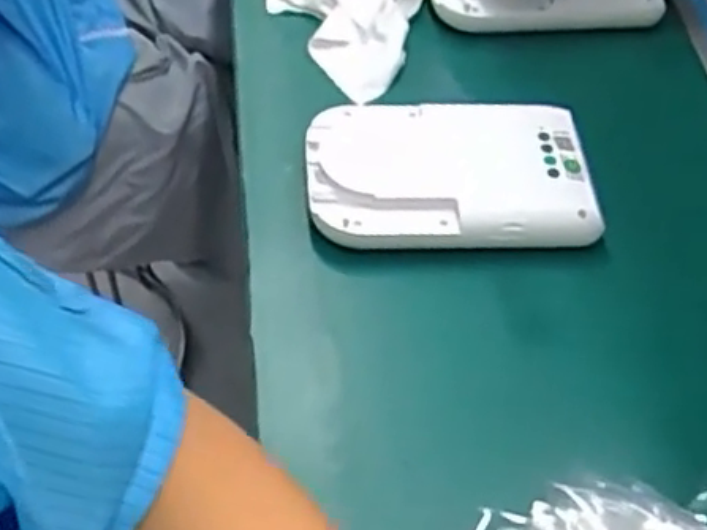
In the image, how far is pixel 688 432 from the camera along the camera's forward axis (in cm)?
45.5

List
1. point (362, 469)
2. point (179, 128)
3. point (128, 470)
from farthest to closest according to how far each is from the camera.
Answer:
point (179, 128) > point (362, 469) > point (128, 470)

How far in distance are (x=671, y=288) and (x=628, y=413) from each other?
6.8cm

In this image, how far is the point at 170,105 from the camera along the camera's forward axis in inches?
32.89

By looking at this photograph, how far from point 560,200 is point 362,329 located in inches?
4.90

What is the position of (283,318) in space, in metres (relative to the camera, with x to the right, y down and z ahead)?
(-0.034, 0.027, 0.467)

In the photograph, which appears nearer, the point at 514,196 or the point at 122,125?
the point at 514,196

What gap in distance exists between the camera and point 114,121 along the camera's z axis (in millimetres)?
837

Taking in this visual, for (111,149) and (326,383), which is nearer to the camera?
(326,383)

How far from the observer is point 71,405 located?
0.840ft

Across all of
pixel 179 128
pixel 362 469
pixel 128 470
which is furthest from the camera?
pixel 179 128

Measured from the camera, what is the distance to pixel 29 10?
77.8 centimetres

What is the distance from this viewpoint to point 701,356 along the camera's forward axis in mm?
459

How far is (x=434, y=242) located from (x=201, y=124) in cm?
44.8

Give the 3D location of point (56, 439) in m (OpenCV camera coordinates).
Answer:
(-0.079, 0.047, 0.256)

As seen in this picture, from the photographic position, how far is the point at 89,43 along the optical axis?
816 mm

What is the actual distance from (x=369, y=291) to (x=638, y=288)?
0.139m

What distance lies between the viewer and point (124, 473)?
10.65 inches

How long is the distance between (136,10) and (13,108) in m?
0.160

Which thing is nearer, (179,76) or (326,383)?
(326,383)

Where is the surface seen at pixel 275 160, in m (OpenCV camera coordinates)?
(-0.042, -0.057, 0.519)

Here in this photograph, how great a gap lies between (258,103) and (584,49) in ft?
0.719

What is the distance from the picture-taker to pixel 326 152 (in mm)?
501
